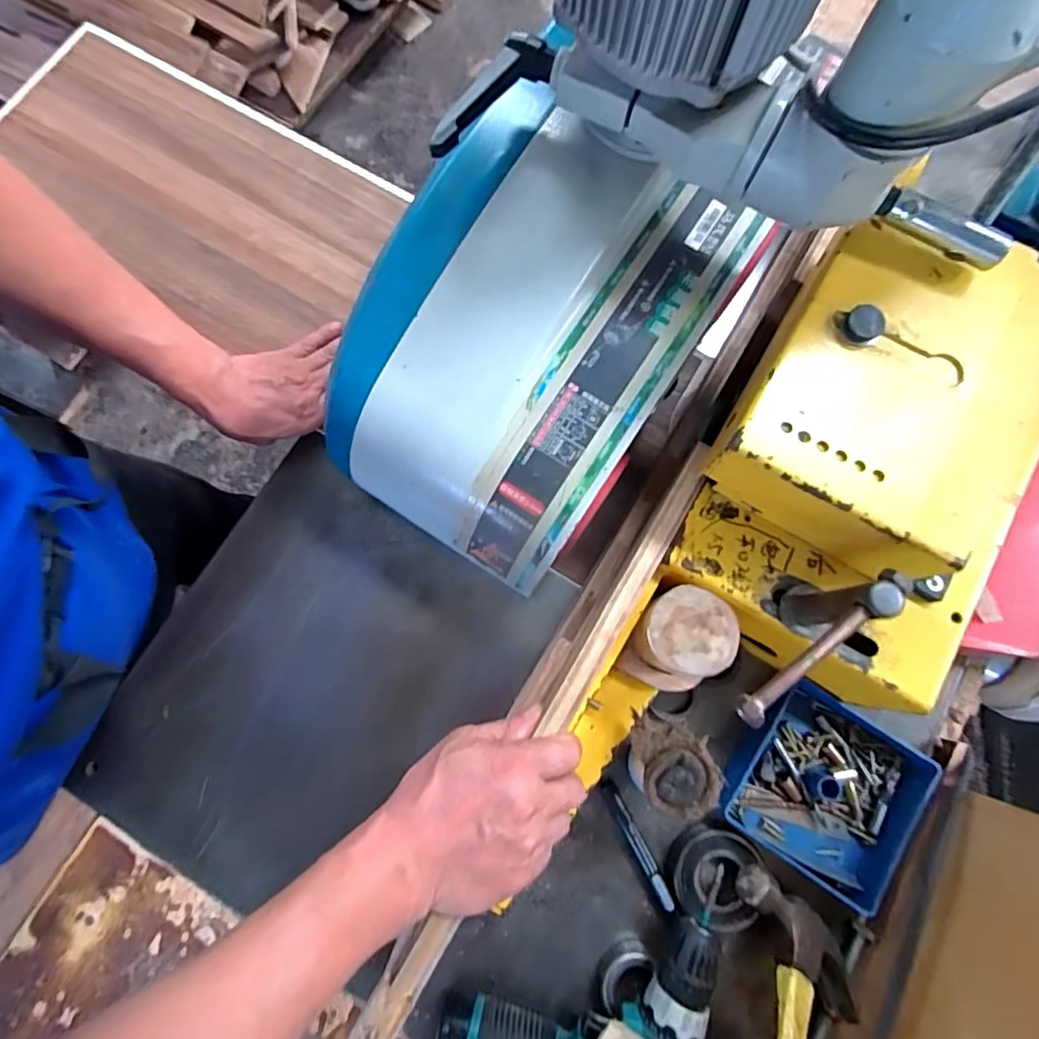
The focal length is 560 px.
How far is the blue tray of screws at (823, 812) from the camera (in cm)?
48.6
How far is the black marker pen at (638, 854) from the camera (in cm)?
48.7
